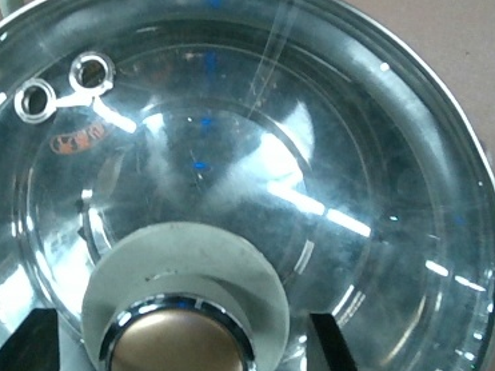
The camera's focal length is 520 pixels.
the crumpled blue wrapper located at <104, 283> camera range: not in the image
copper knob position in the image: <180, 366>
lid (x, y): <211, 134>
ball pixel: not in view
